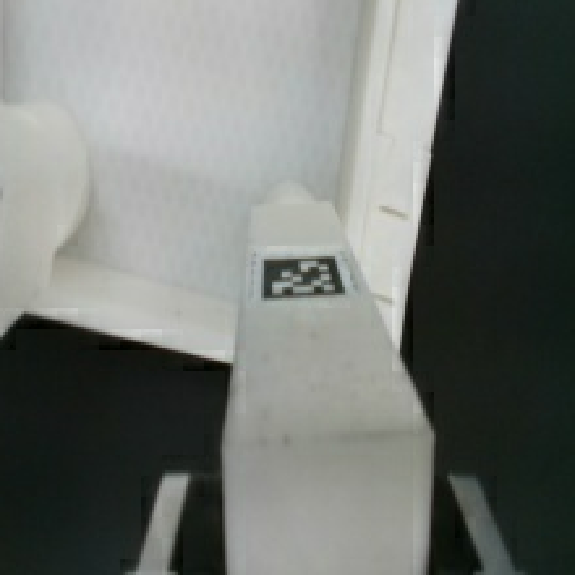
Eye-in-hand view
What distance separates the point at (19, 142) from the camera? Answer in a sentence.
It's about 0.134 meters away.
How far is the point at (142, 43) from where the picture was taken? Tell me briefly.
Maybe 0.172 meters.
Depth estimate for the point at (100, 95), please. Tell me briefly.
Roughly 0.175 meters.
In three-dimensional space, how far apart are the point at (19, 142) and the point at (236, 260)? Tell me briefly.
Close to 0.086 meters.
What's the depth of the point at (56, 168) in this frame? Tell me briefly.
Depth: 0.154 meters.
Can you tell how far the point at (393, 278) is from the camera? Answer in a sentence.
That's 0.166 meters.
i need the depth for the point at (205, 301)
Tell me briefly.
Estimated at 0.188 meters.
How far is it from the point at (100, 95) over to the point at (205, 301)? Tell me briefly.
approx 0.065 meters
